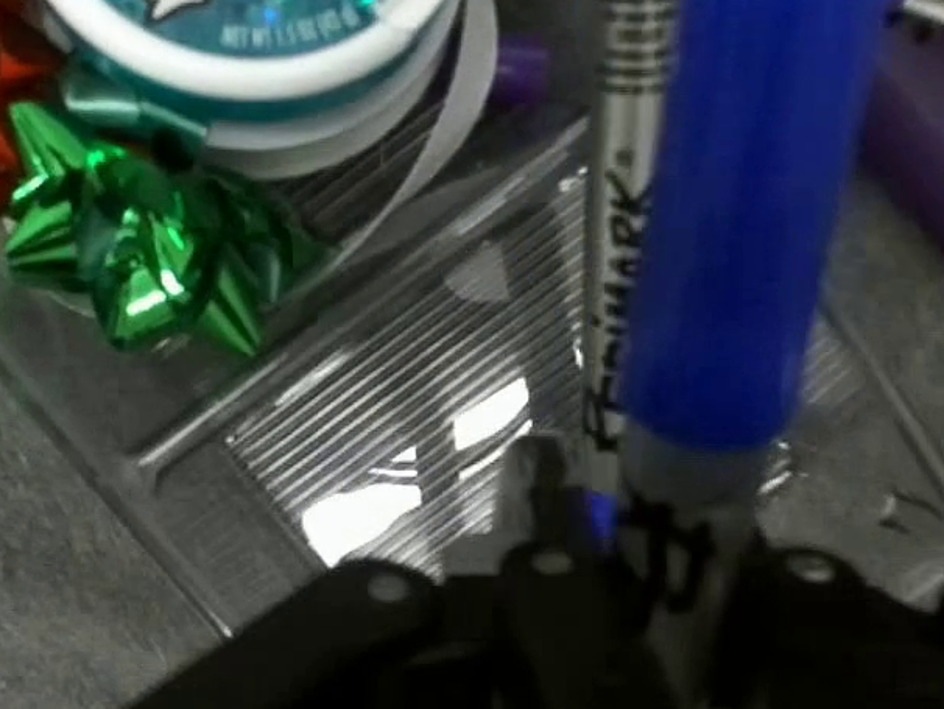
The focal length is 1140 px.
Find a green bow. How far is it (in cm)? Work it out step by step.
Location: (153, 234)
Edges: (12, 197), (274, 301)
Size in the image = sqrt((274 - 12)^2 + (301 - 197)^2) = 282 px
Physical size: about 5.0 cm
Depth = focal length * physical size / size in the image = 1140 * 5.0 / 282 = 20.2 cm
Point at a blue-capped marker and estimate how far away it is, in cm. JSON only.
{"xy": [753, 187], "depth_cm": 11.3}
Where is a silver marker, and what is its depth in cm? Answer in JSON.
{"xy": [633, 64], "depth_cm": 19.0}
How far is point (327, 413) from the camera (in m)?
0.26
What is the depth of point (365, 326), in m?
0.26
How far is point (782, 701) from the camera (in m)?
0.13
